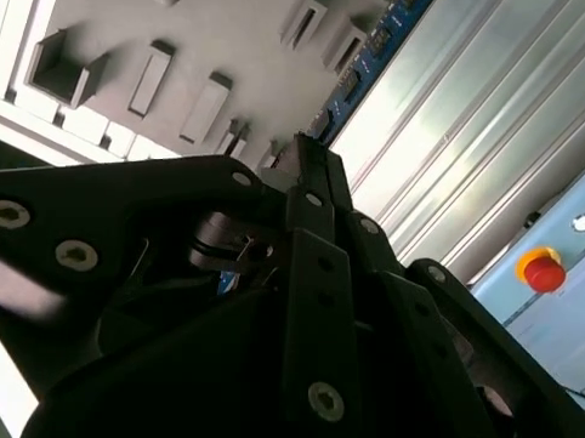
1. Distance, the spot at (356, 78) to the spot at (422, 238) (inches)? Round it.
Close to 12 inches.
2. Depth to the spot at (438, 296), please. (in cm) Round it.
The spot at (438, 296) sits about 12 centimetres away.
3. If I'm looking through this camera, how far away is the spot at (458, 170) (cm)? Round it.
It's about 40 centimetres away.
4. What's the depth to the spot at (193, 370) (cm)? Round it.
Around 7 centimetres.
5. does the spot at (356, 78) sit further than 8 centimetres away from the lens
Yes.
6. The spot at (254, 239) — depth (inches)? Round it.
I'd estimate 4 inches.
